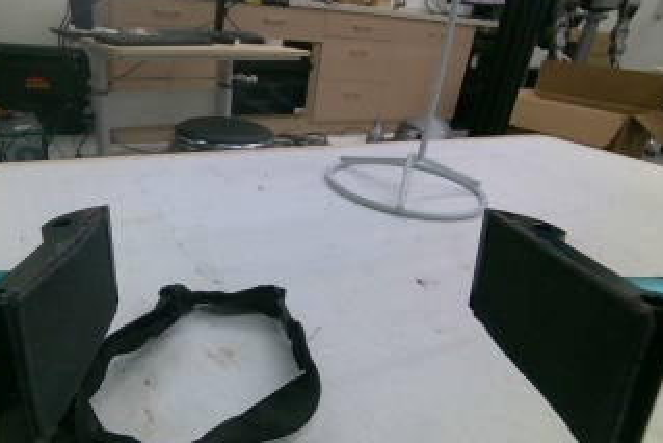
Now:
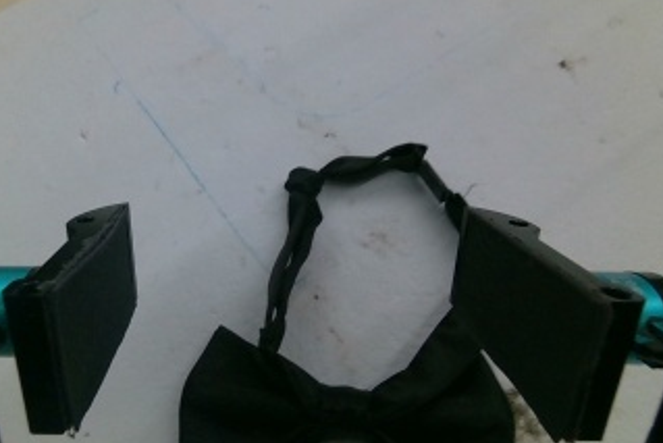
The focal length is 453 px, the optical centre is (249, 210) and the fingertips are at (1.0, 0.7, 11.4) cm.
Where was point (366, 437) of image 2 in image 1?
out of view
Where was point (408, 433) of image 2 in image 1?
out of view
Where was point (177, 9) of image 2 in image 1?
[143, 193]
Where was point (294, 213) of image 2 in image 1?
[157, 307]
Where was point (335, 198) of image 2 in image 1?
[201, 319]
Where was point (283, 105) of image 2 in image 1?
[191, 257]
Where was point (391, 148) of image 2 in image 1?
[257, 288]
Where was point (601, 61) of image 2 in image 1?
[449, 285]
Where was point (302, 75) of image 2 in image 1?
[214, 244]
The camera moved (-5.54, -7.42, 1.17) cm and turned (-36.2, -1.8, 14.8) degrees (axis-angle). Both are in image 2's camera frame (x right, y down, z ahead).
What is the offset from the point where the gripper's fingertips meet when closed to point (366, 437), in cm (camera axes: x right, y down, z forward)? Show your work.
In image 1: out of view, so can't triangulate
Estimated depth: about 14.0 cm
Right of the camera = (x - centre x) * depth / focal length = (366 - 249) * 14.0 / 453 = 3.6 cm
Down from the camera = (y - centre y) * depth / focal length = (437 - 210) * 14.0 / 453 = 7.0 cm
Offset = (right, down, depth) - fingertips = (3.6, 7.0, 14.0) - (1.0, 0.7, 11.4) = (2.6, 6.3, 2.6) cm
If I closed now, would that point be between the fingertips? no
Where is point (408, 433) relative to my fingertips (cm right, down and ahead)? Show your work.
In image 1: out of view, so can't triangulate
Estimated depth: about 13.6 cm
Right of the camera = (x - centre x) * depth / focal length = (408 - 249) * 13.6 / 453 = 4.8 cm
Down from the camera = (y - centre y) * depth / focal length = (433 - 210) * 13.6 / 453 = 6.7 cm
Offset = (right, down, depth) - fingertips = (4.8, 6.7, 13.6) - (1.0, 0.7, 11.4) = (3.8, 6.0, 2.2) cm
If I closed now, would that point be between the fingertips? no
